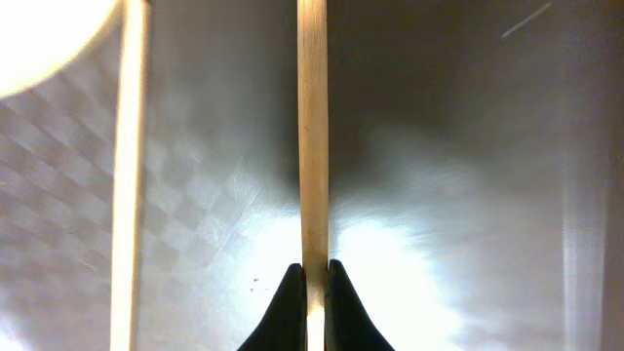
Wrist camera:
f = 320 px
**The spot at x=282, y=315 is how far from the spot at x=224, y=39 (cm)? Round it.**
9

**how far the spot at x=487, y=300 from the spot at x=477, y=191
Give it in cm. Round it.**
5

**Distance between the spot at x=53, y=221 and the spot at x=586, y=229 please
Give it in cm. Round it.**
22

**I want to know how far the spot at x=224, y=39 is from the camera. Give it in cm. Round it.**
11

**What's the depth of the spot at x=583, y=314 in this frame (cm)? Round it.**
12

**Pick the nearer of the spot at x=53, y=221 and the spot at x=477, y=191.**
spot at x=477, y=191

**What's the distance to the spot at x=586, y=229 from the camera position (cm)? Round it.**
11

